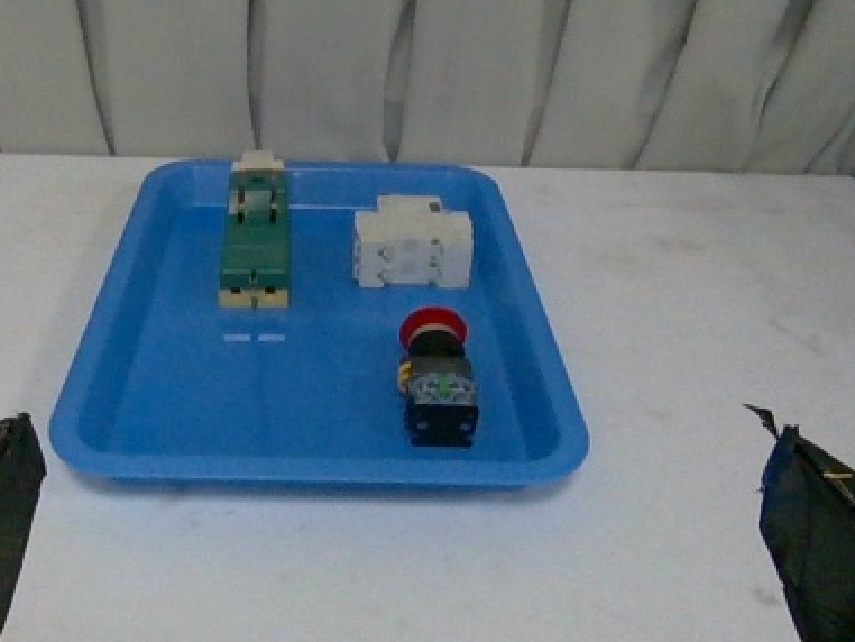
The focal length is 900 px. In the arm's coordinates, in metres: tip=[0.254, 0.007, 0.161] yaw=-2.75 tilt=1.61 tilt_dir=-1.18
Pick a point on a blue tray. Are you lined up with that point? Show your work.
Blue tray: pixel (187, 391)
Spot straight below the gripper: below the picture
Offset right in the picture: about -0.070 m
Offset up in the picture: about 0.329 m
Picture right, in the arm's axes = (cos(yaw), sin(yaw)) = (cos(-2.75), sin(-2.75)) = (-0.924, -0.382)
Picture up, in the arm's axes = (-sin(yaw), cos(yaw)) = (0.382, -0.924)
Move = offset right * picture right + offset up * picture up = -0.070 * (-0.924, -0.382) + 0.329 * (0.382, -0.924) = (0.190, -0.277) m
Target = tip + move = (0.254, 0.007) + (0.190, -0.277) = (0.444, -0.270) m
Length of the move = sqrt(0.190^2 + (-0.277)^2) = 0.336 m
Lined up (within 0.02 m)? 0.336 >= 0.02, so no
